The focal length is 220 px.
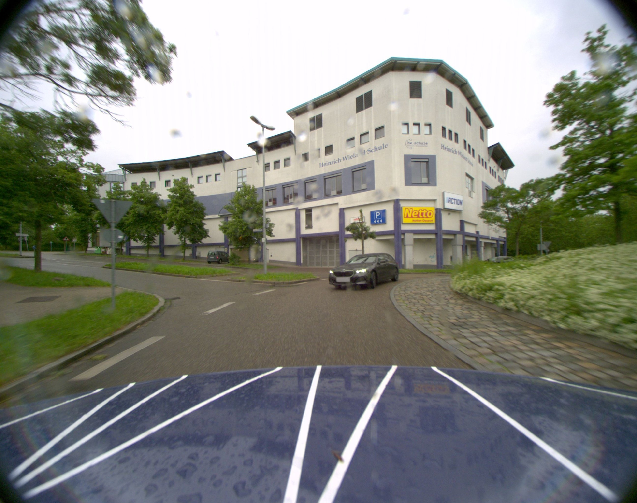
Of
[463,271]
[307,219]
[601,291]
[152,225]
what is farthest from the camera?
[152,225]

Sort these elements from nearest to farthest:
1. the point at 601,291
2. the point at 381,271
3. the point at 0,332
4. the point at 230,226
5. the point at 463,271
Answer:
the point at 601,291, the point at 0,332, the point at 463,271, the point at 381,271, the point at 230,226

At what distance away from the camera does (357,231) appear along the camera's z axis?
23.4m

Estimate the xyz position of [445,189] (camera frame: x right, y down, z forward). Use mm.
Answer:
(14323, -7260, 25424)

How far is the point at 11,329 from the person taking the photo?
457 centimetres

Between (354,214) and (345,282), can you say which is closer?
(345,282)

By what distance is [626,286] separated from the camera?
3806 mm

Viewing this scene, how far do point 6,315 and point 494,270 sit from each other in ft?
45.1

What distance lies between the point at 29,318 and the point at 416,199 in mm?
28001

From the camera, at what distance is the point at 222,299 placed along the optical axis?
8.79 meters

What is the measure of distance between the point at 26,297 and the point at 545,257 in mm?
19627

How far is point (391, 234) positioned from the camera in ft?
83.5

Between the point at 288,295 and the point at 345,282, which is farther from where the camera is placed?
the point at 345,282

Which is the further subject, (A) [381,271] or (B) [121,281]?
(B) [121,281]

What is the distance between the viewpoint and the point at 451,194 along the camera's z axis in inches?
1017

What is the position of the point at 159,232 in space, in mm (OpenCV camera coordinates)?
(-25483, -3386, 35488)

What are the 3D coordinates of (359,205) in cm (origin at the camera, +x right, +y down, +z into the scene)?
(500, -604, 2781)

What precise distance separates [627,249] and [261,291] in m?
11.7

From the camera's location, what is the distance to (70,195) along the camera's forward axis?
1572 centimetres

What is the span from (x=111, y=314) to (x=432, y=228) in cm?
2673

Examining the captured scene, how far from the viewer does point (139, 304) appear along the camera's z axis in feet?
22.5

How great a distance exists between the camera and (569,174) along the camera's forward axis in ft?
29.8

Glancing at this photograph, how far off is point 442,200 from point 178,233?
36205 millimetres
